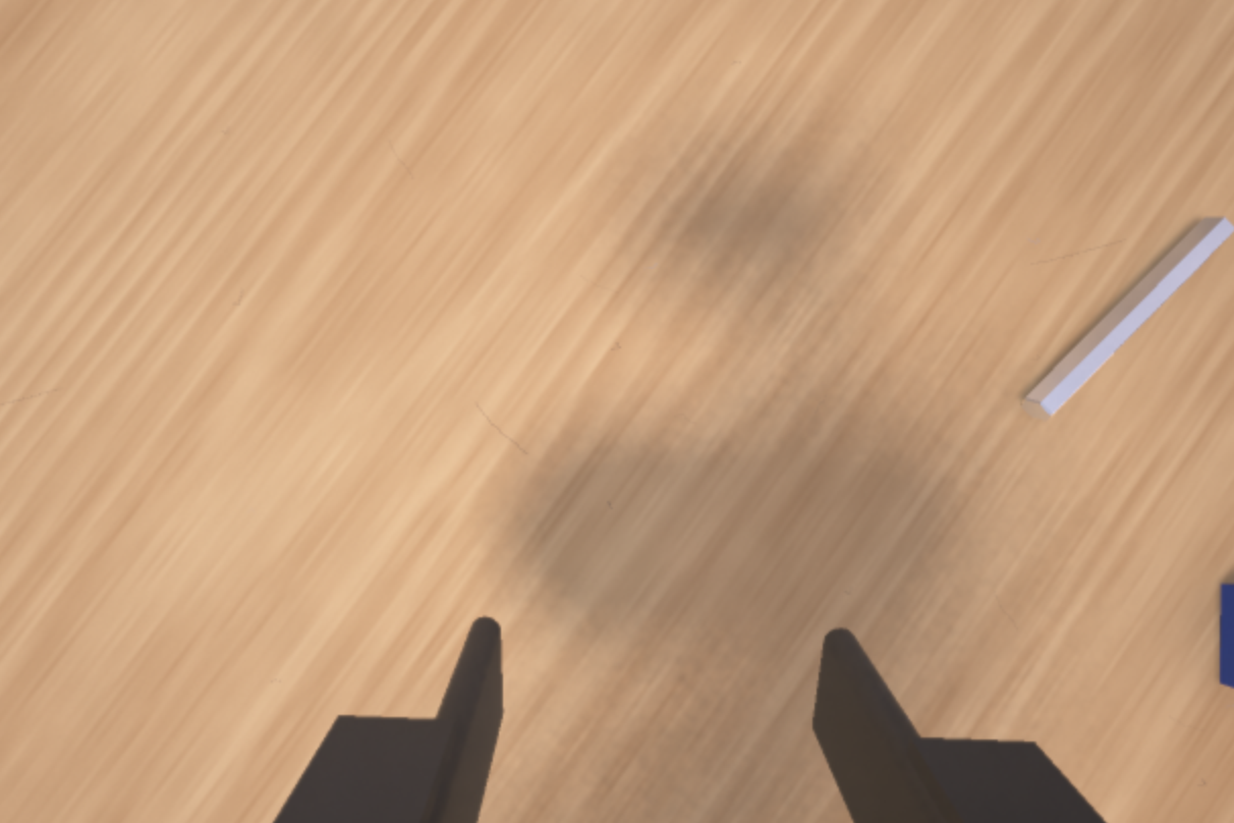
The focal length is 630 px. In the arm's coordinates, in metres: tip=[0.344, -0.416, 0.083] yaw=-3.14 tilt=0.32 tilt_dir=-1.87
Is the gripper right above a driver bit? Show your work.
Driver bit: pixel (1127, 318)
Spot straight below the gripper: (618, 600)
Offset right in the image ≈ 0.140 m
Offset up in the image ≈ 0.081 m
Image right, in the arm's axes = (cos(yaw), sin(yaw)) = (cos(-3.14), sin(-3.14)) = (-1.000, -0.002)
Image up, in the arm's axes = (-sin(yaw), cos(yaw)) = (0.002, -1.000)
Move = offset right × image right + offset up × image up = 0.140 × (-1.000, -0.002) + 0.081 × (0.002, -1.000) = (-0.140, -0.081) m
Goal = tip + move = (0.344, -0.416) + (-0.140, -0.081) = (0.204, -0.497) m
Distance to move = √((-0.140)² + (-0.081)²) = 0.162 m
Lined up (within 0.02 m)? 0.162 ≥ 0.02, so no
